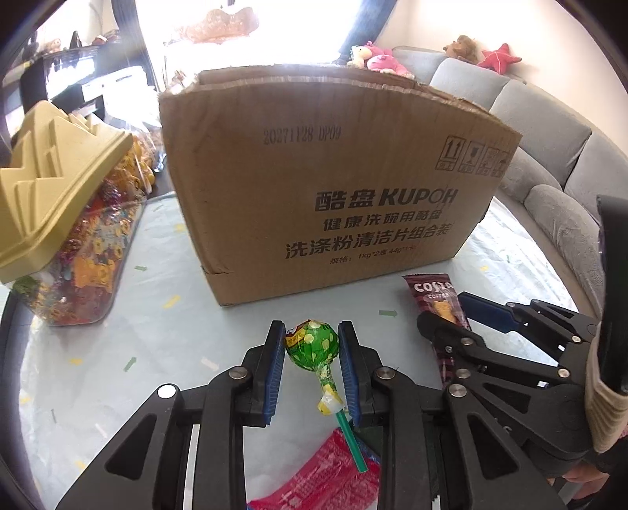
Compute the norm of the vector from the green lollipop at x=312, y=343 to the KUPOH carton at x=334, y=177. Answer: 7.7cm
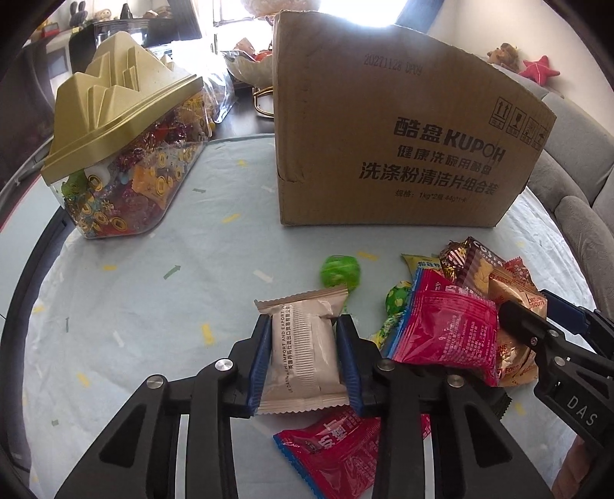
Compute the norm of the vector from point x=244, y=435 to the beige packet at x=303, y=355. Answer: 5.7cm
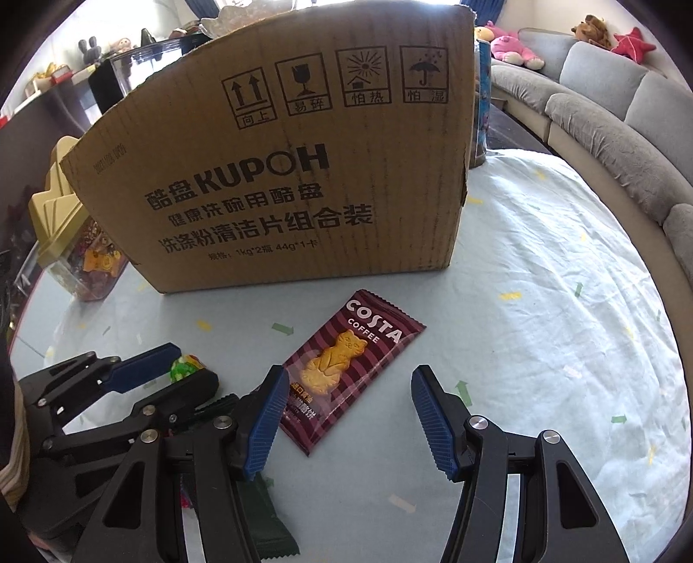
Compute the norm of the vector from point x=224, y=302 to the costa packet at x=346, y=368. Answer: 10.4cm
